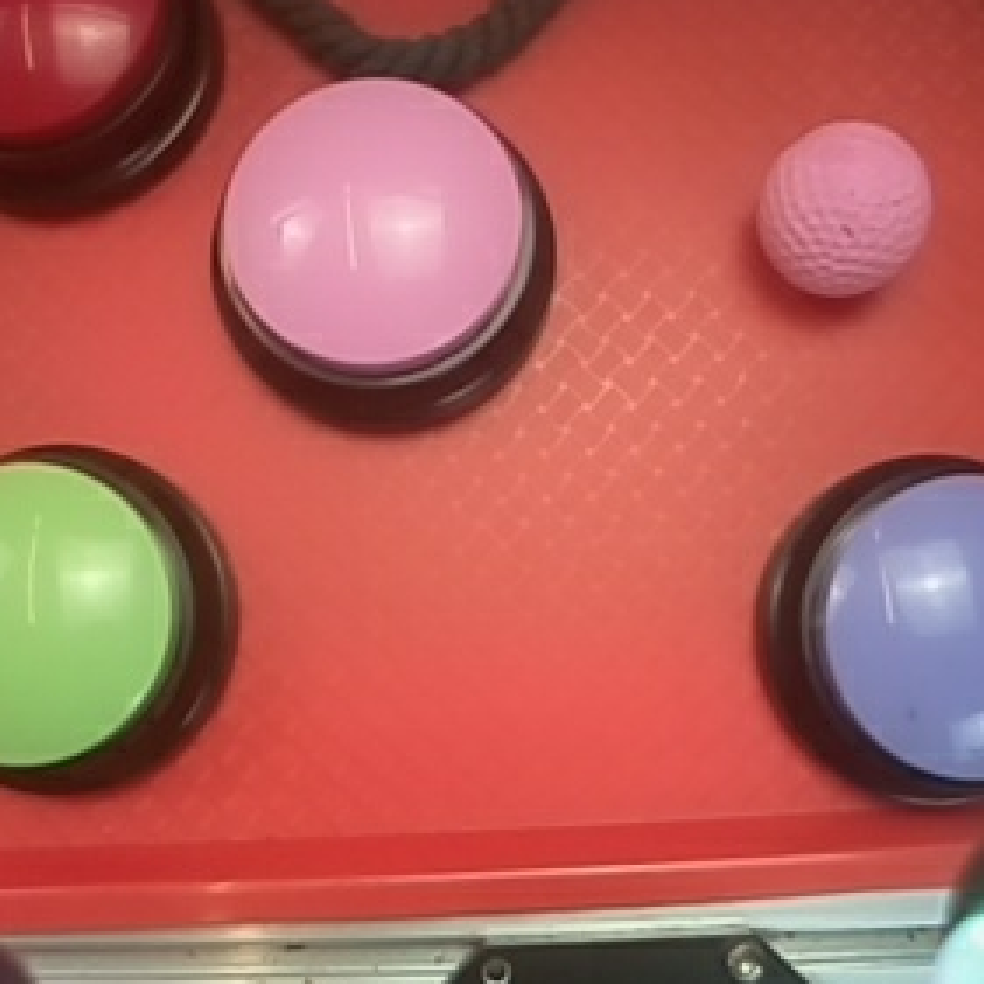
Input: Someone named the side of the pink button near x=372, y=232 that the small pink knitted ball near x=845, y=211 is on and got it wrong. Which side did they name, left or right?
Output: left
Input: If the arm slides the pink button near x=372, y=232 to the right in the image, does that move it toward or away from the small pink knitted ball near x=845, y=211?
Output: toward
